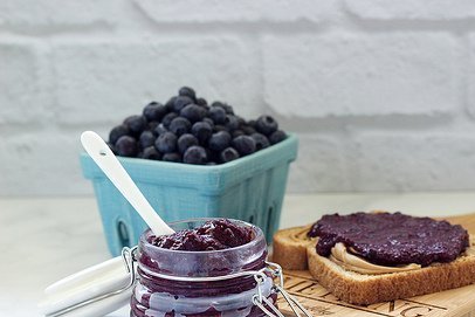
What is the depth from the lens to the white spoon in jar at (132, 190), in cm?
90.6
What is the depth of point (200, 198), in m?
1.039
